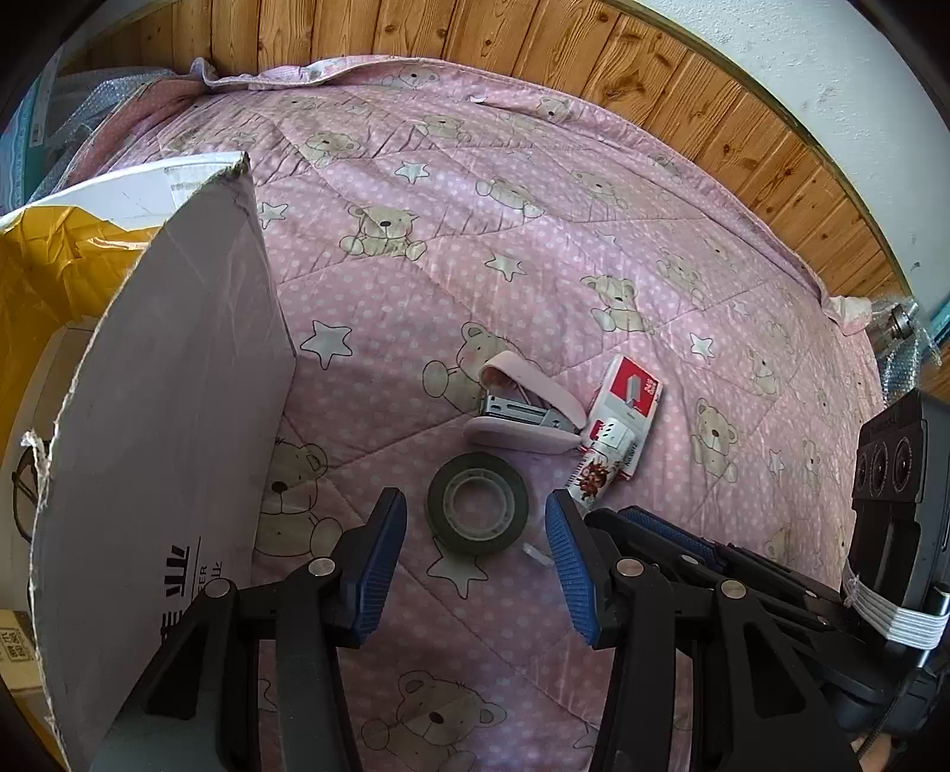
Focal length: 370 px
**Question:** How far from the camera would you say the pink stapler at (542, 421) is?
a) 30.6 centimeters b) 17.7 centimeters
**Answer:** b

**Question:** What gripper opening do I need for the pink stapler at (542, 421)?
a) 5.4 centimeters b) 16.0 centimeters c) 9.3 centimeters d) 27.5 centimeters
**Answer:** a

